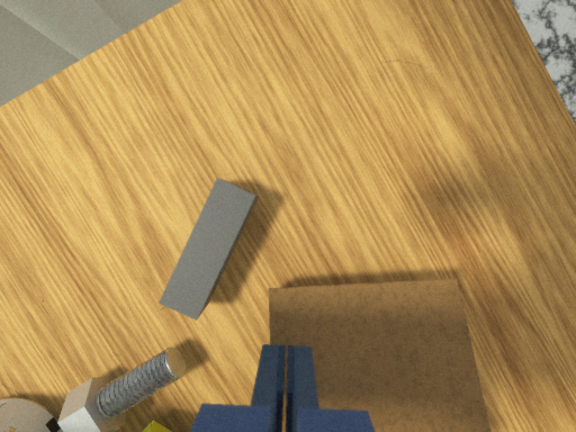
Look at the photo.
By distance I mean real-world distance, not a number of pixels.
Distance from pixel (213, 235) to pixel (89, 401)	10 cm
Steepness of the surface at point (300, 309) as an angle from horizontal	21 deg
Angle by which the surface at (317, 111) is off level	0 deg
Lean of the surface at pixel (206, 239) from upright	90 deg
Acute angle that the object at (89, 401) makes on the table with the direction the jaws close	33 deg
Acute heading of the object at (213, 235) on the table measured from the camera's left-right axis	64 deg
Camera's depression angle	87 deg
